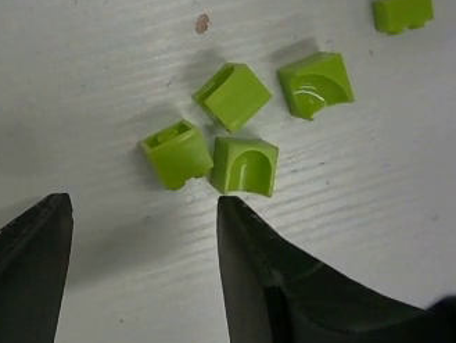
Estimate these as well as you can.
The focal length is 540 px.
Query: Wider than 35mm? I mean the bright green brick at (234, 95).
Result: no
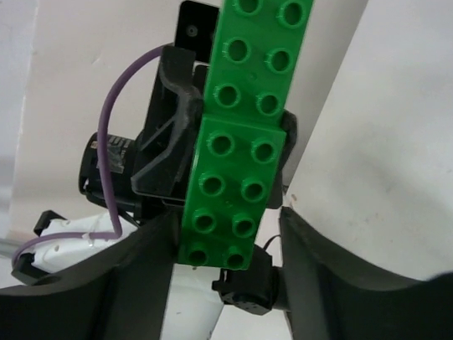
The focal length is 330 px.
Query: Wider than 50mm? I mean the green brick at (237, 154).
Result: no
